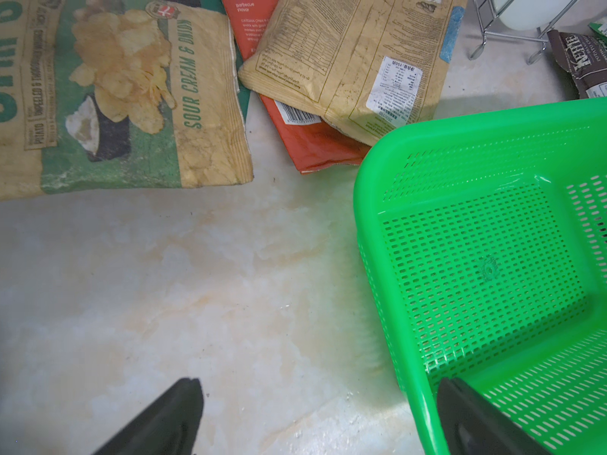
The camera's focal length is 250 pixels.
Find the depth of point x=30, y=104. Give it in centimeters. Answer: 18.5
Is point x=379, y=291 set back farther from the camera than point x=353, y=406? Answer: No.
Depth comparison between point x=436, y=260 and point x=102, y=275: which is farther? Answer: point x=436, y=260
